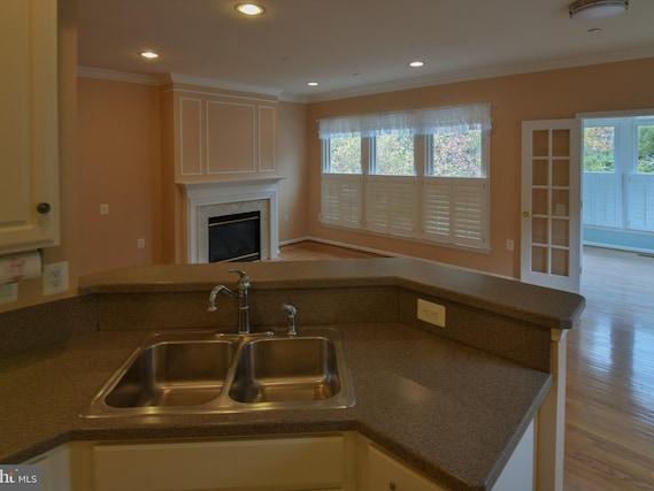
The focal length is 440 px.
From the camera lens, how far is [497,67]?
526cm

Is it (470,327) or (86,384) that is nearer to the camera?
(86,384)

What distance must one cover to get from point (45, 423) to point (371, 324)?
3.72ft

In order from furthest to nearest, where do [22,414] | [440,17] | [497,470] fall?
[440,17] > [22,414] > [497,470]

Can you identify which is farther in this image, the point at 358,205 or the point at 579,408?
the point at 358,205

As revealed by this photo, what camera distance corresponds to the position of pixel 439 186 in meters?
6.15

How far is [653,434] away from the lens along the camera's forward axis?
8.09 ft

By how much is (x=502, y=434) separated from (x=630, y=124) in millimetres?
8467

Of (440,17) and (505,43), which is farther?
(505,43)

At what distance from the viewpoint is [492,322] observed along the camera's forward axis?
1.51m

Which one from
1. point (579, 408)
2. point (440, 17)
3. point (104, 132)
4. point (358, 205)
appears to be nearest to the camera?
point (579, 408)

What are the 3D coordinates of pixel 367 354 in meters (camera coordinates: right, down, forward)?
(0.14, 0.37, 1.51)

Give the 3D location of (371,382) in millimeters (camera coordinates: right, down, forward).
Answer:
(132, 404, 1312)

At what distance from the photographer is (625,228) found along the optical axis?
7.67 metres

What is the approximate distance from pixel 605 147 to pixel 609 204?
1020 mm

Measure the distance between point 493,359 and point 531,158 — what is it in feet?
14.1

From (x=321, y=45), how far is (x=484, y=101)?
7.95 feet

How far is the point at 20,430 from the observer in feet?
3.51

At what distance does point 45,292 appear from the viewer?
1.57 meters

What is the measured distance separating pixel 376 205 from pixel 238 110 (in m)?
2.51

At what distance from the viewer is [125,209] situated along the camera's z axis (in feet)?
18.4

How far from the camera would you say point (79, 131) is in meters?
5.09

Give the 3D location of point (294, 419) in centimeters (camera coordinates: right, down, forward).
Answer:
(-8, 44, 113)
